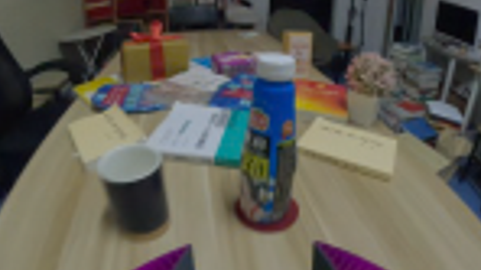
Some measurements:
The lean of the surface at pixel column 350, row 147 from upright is 89°.
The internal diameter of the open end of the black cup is 6.9cm.
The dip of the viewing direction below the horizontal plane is 29°.
